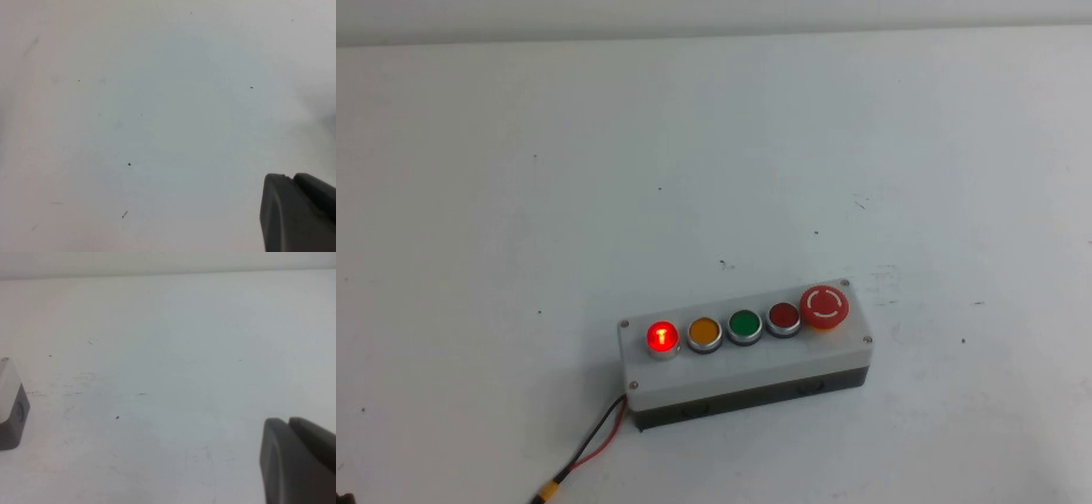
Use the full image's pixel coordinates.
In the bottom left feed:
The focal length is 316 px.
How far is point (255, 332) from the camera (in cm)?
48.7
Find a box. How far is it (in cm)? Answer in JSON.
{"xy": [10, 410], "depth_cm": 30.8}
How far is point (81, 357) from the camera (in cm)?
45.4
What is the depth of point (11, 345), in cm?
49.2
